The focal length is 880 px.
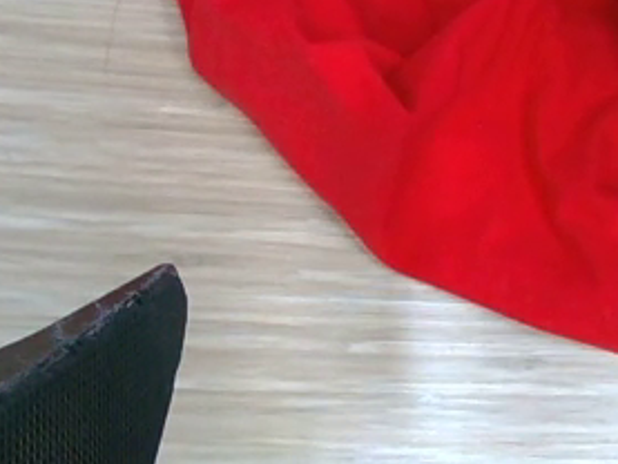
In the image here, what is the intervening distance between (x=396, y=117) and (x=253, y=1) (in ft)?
0.266

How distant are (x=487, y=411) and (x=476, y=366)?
0.020m

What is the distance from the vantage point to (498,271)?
0.376 metres

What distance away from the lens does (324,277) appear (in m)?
0.383

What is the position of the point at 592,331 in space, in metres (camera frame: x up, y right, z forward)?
(-0.044, 0.124, 0.375)

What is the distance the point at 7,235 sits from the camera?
0.384 metres

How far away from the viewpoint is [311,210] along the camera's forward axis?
38.6 cm

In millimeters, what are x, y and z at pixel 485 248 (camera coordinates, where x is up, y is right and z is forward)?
(-7, 76, 375)

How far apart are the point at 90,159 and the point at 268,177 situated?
0.241 feet

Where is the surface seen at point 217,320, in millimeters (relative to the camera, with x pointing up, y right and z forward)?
(-36, -37, 381)

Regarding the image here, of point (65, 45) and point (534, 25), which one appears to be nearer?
point (534, 25)

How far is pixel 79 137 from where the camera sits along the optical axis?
1.271 ft

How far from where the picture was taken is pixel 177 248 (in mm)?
384

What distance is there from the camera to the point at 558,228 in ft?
1.200

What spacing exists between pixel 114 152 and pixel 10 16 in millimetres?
73

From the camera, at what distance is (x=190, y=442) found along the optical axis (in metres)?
0.376

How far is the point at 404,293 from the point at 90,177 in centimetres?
14.0

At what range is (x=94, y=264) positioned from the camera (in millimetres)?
383

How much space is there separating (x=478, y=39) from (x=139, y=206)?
0.523 feet
